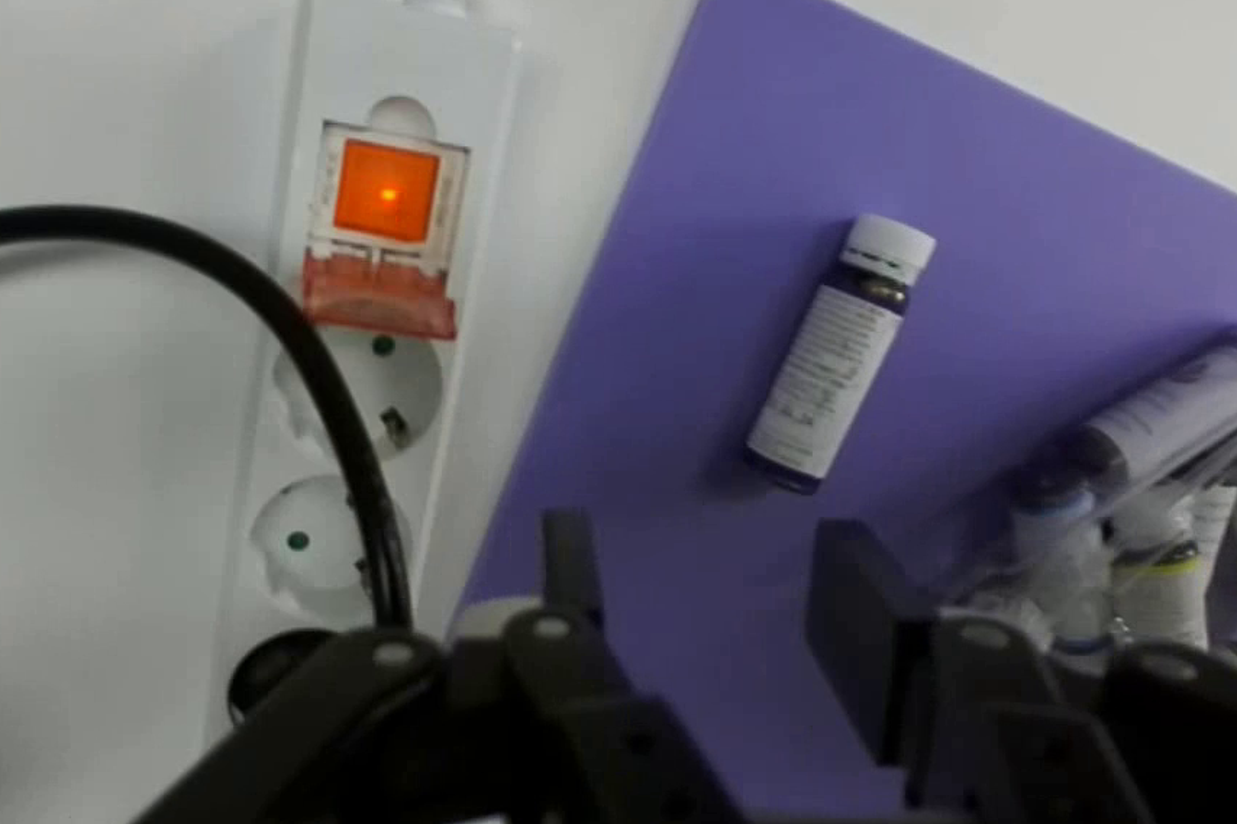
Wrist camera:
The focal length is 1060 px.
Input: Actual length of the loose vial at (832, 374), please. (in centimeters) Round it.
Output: 8
